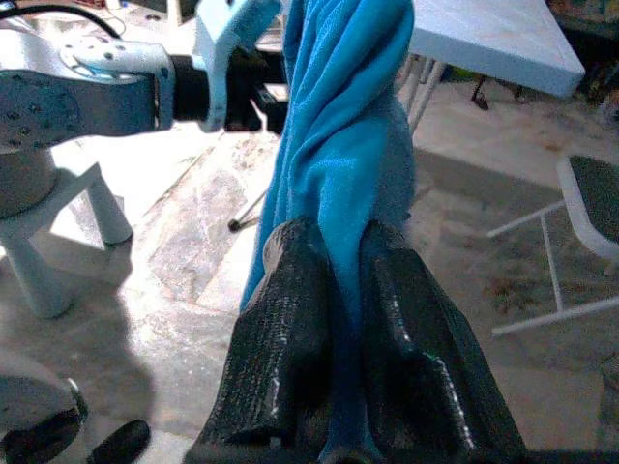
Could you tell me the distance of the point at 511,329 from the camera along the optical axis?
1035 mm

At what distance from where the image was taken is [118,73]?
24.5 cm

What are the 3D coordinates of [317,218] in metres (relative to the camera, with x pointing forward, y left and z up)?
(0.093, -0.002, 0.002)

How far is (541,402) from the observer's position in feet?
3.183

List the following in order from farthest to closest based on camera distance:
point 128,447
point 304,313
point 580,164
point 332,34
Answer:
point 580,164 > point 128,447 > point 332,34 > point 304,313

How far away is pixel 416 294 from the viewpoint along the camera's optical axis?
6.5 centimetres

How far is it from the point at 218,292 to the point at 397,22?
1.023 meters

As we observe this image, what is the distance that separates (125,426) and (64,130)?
771 mm

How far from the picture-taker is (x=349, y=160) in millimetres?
87

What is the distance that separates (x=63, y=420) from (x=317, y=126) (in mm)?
571

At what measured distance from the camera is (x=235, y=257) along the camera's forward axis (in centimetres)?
113.3

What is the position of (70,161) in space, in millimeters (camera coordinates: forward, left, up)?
(928, 565, 154)

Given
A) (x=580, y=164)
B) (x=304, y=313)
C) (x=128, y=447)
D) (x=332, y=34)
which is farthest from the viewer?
(x=580, y=164)

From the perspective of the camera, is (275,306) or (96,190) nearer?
(275,306)

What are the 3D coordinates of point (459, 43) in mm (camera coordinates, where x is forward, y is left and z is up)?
(636, -243, 296)

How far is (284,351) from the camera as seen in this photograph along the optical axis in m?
0.057

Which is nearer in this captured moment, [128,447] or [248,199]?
[128,447]

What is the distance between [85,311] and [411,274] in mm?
1084

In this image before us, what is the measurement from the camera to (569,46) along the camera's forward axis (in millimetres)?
694

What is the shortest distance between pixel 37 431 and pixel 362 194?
1.830 ft

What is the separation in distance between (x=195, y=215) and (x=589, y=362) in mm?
1192

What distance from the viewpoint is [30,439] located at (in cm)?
45.3

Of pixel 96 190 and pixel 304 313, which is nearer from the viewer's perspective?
pixel 304 313
